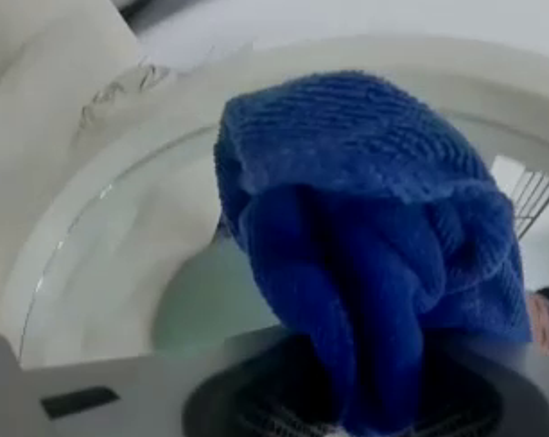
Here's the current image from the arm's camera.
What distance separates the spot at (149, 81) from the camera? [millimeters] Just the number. 333
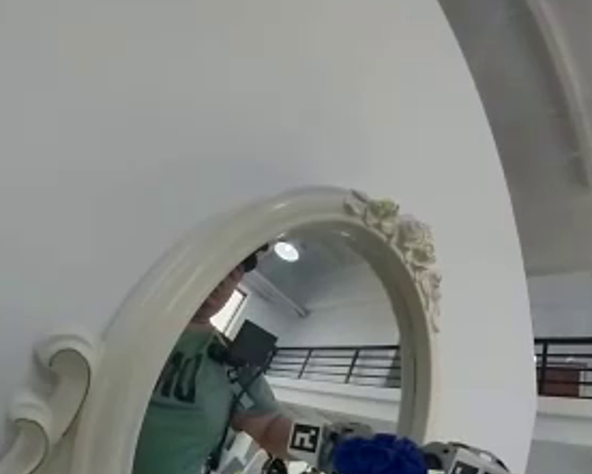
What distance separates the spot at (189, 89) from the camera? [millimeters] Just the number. 380
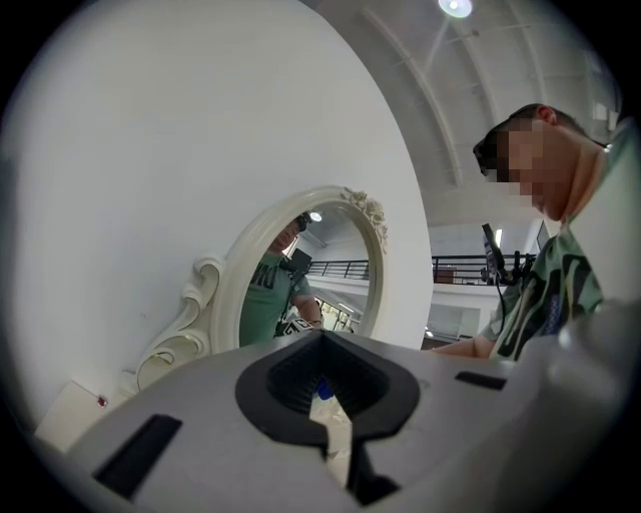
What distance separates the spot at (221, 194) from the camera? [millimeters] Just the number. 251
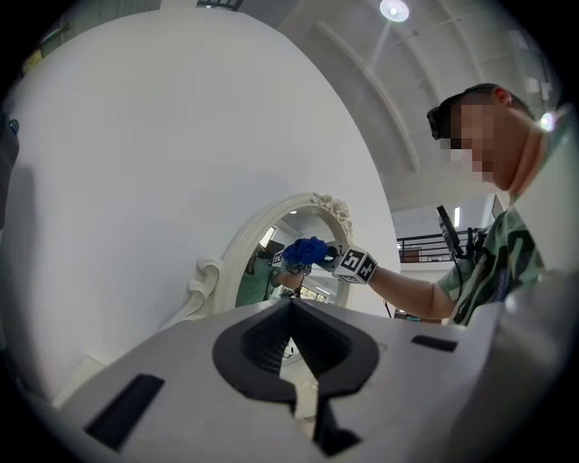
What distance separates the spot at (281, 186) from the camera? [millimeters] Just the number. 442
